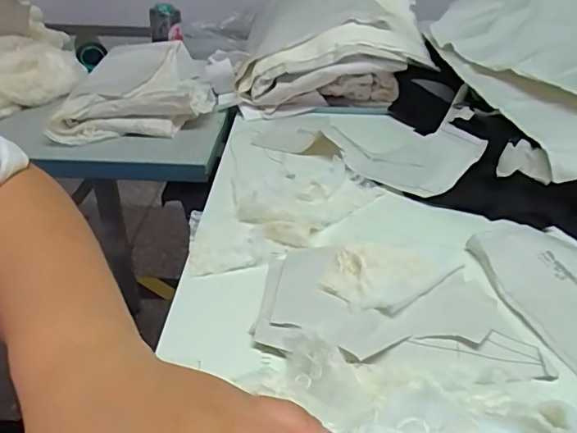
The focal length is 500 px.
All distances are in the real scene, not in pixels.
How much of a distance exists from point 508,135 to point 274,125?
1.051ft

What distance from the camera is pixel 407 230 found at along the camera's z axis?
1.620 ft

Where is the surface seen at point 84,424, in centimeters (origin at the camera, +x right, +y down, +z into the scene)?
(-6.7, 6.9, 16.6)

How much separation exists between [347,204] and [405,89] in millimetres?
307

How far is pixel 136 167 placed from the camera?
604mm

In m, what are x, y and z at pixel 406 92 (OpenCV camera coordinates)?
(0.181, -0.189, 0.766)

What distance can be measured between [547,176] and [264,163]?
31.4 cm

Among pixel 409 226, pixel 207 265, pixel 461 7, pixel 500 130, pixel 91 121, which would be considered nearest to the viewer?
pixel 207 265

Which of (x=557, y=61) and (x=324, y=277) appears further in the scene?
(x=557, y=61)

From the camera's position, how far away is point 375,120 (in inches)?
29.43

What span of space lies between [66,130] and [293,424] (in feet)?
1.89

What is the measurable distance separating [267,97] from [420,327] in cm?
47.2

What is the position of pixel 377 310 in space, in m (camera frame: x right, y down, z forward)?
(0.067, 0.071, 0.378)

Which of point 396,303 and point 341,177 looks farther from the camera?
point 341,177

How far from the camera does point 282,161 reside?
24.62 inches

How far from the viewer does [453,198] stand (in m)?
0.54

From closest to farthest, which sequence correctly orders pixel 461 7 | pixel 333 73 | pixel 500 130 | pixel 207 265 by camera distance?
pixel 207 265
pixel 500 130
pixel 333 73
pixel 461 7

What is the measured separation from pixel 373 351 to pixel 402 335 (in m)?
0.03

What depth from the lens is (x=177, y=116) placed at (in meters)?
0.67

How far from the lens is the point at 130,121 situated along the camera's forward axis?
0.65 metres

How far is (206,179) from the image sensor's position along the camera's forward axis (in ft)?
2.00

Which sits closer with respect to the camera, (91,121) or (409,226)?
(409,226)

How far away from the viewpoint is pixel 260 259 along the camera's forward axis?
44.5 cm
